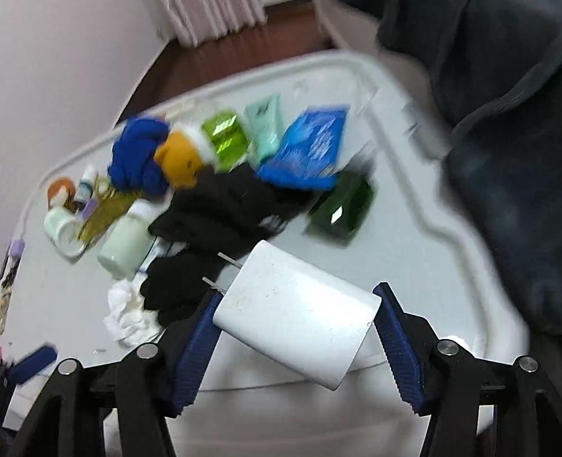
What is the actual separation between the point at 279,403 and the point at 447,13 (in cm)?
32.4

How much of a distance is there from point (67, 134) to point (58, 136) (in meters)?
0.051

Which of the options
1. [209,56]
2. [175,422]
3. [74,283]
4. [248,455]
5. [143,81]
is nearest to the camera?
[248,455]

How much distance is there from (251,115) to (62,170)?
403mm

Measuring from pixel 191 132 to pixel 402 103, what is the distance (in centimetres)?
21.0

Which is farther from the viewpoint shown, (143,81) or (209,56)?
(209,56)

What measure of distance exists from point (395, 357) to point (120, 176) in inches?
11.39

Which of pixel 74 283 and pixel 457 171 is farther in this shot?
pixel 74 283

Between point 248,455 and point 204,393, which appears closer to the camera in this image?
point 248,455

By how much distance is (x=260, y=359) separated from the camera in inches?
7.05

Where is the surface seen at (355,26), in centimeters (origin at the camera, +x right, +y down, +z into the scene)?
(16.9, -47.5, 55.6)

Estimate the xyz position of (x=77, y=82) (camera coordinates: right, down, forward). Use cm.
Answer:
(-81.0, -55.7, 83.8)

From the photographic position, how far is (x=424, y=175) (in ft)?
0.687

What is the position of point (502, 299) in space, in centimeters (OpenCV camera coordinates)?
(13.9, 4.6, 14.3)

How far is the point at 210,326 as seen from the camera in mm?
98

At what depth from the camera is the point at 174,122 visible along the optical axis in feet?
1.196

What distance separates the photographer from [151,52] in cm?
142.8

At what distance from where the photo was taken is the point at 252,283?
102 millimetres

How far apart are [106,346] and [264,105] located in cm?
28.7

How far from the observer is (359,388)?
0.153m

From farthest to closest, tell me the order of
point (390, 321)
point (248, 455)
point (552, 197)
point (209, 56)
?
point (209, 56), point (248, 455), point (552, 197), point (390, 321)

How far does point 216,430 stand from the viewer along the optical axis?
0.158 m

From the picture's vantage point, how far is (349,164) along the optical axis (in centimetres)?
21.2
